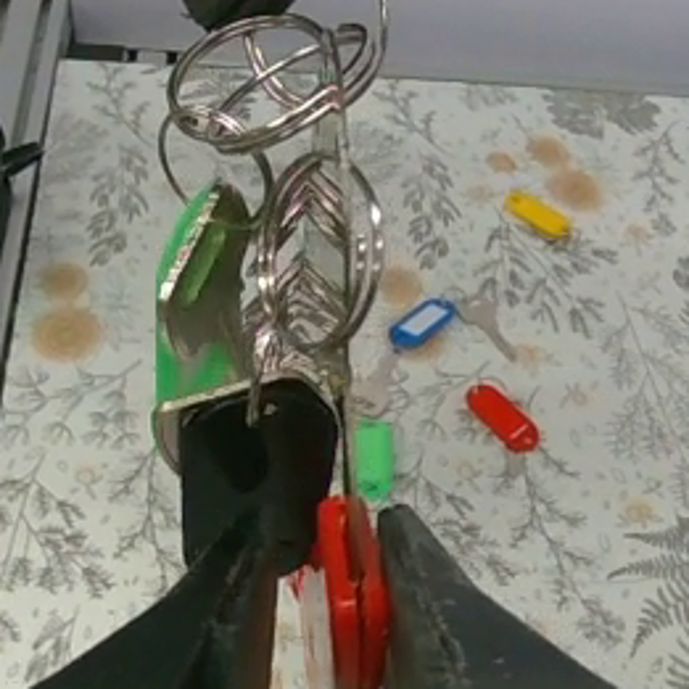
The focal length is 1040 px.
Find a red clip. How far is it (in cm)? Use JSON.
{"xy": [502, 418], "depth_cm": 57.7}
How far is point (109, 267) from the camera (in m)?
0.621
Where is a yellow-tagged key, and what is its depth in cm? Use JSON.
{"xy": [539, 215], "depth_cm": 68.2}
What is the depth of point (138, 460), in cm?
54.5
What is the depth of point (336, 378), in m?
0.120
